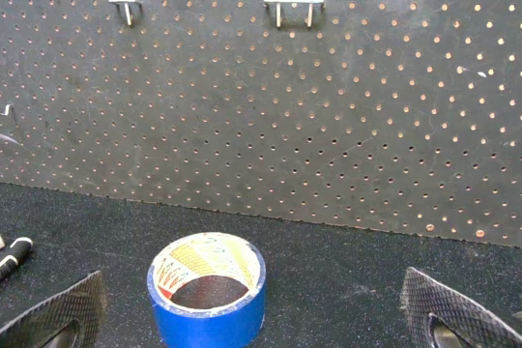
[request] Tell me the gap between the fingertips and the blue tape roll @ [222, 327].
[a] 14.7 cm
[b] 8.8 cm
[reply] a
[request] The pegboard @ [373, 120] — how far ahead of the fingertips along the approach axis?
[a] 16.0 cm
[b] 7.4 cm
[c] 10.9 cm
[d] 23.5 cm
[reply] d
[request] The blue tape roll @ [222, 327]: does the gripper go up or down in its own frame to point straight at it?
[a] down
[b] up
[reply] a
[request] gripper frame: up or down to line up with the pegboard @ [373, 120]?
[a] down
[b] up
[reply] a
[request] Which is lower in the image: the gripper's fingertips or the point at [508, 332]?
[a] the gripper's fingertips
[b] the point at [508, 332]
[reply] b
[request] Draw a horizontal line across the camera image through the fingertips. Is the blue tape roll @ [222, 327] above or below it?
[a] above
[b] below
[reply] b
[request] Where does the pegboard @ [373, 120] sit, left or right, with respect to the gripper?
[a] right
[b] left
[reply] a
